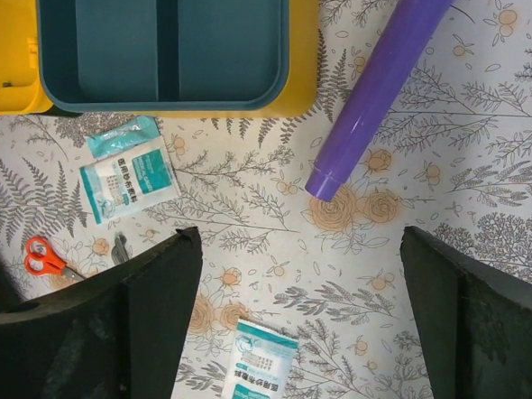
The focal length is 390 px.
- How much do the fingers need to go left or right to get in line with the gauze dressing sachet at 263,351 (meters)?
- It comes to 0.04 m left.
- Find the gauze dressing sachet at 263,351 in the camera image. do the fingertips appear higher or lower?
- In the camera image, the fingertips appear higher than the gauze dressing sachet at 263,351.
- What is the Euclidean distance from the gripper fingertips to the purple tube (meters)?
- I'd put it at 0.21 m.
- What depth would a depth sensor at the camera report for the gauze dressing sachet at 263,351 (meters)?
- The camera is 0.36 m from the gauze dressing sachet at 263,351.
